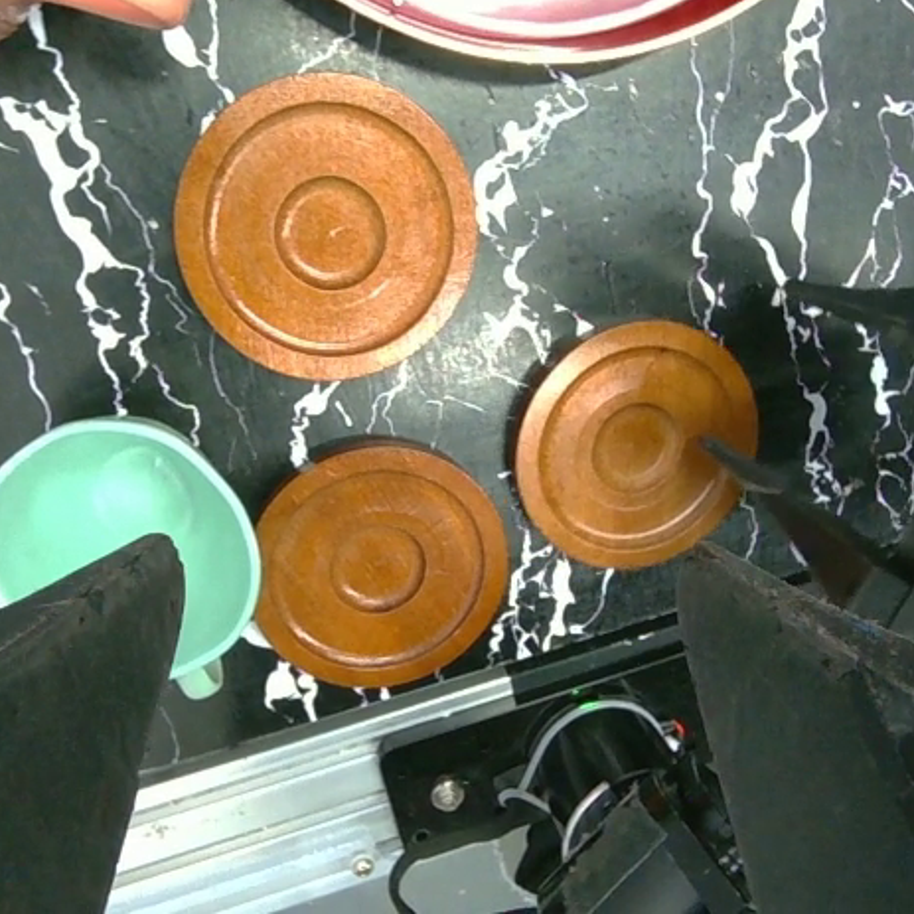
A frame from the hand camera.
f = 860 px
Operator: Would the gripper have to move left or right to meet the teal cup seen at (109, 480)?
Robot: Left, judging by the image.
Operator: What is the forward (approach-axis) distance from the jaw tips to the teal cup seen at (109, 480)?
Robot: Approximately 11.7 cm.
